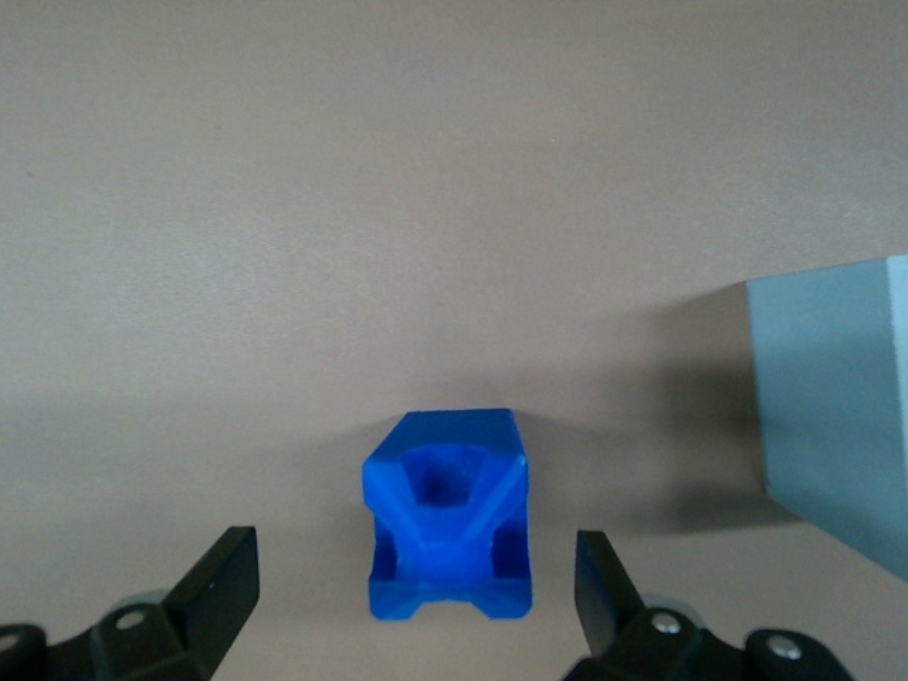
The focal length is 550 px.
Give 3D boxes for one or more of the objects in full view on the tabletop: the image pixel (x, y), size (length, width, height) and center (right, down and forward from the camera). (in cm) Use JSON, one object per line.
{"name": "blue plastic block", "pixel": [446, 493], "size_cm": [4.4, 4.3, 8.7], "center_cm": [0.0, 4.9, 18.1]}

